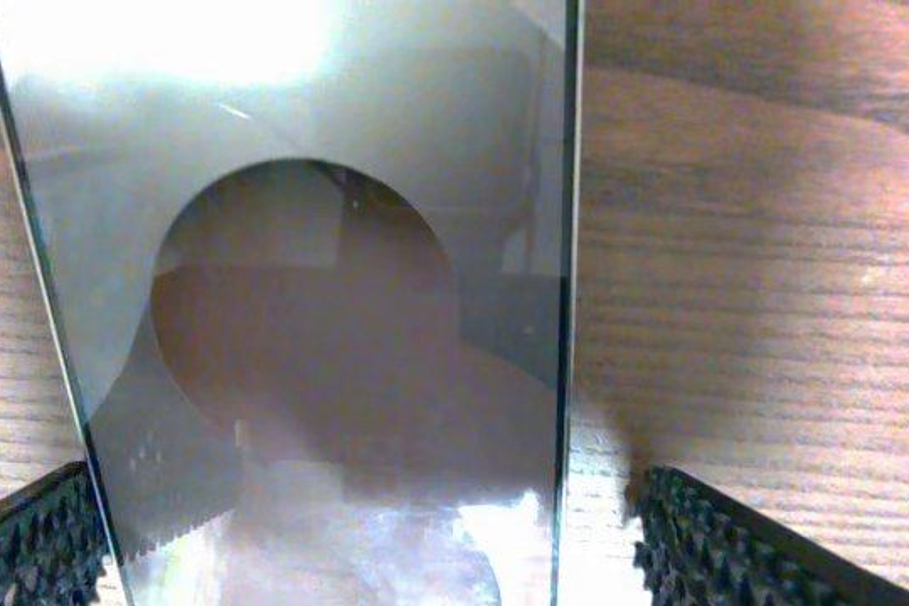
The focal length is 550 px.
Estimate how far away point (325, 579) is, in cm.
10.4
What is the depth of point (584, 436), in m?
0.10
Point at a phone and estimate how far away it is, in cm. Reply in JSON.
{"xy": [297, 159], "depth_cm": 8.0}
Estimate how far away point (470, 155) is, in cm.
8.0
